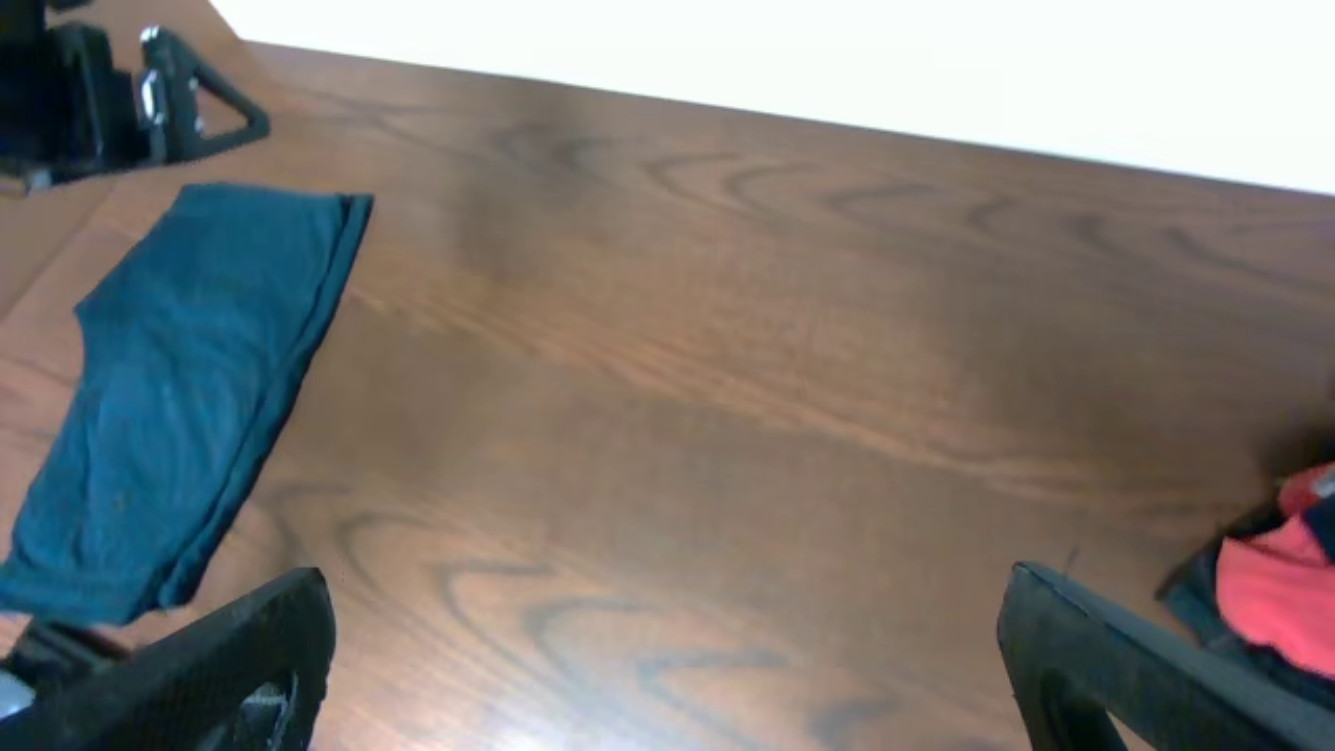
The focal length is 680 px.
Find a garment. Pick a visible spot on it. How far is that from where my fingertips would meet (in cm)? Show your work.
Where the fingertips would meet: pixel (659, 620), depth ≈ 9.5 cm
Garment: pixel (188, 397), depth ≈ 71.1 cm
Forward = object depth - fingertip depth = 71.1 - 9.5 = 61.6 cm
Right of the fingertips ≈ -50.0 cm
Down from the fingertips ≈ -0.8 cm
Total distance = sqrt(forward^2 + right^2 + down^2) = sqrt(61.6^2 + (-50.0)^2 + (-0.8)^2) = 79.3 cm
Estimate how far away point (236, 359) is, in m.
0.711
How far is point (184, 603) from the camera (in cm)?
61.8
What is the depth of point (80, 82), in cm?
33.5
